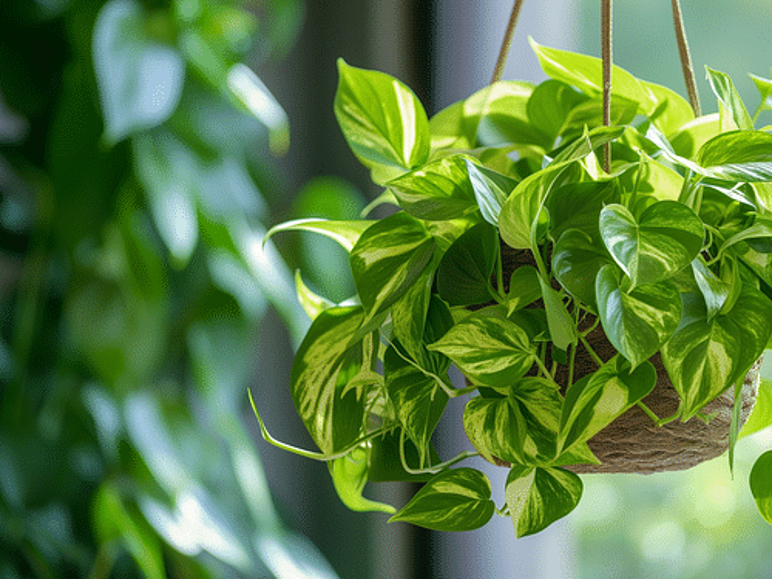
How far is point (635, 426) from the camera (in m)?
2.840
